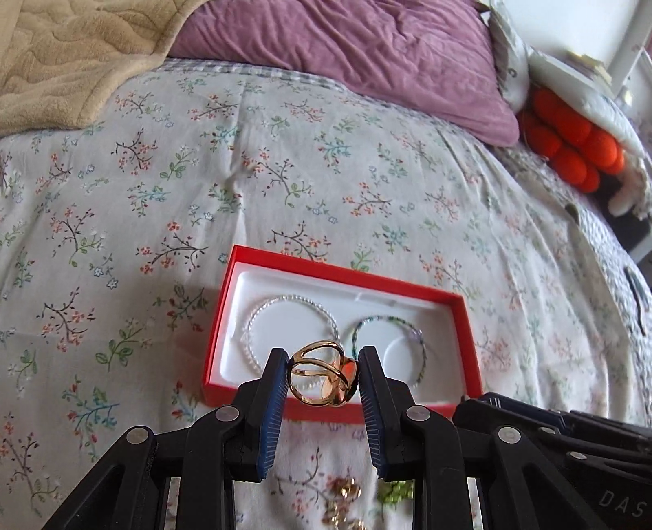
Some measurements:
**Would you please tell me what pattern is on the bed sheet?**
It has small sprigs of flowers and leaves on a pale background.

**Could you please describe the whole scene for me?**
A black gripper holds a gold-coloured ring-like piece of jewellery above a bed, in front of an open box with two beaded bracelets in it. The bed has a floral sheet, with a pillow and a folded blanket towards the back. More small trinkets lie near the bottom edge, and a bright plush-looking object sits at the upper right.

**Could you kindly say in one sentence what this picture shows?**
It shows a gripper holding a piece of gold-coloured jewellery over a bed, near an open box of bracelets.

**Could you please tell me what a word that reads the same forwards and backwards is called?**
It is called a palindrome.

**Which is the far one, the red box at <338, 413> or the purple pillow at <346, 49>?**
The purple pillow.

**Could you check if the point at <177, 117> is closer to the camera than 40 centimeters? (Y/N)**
Y.

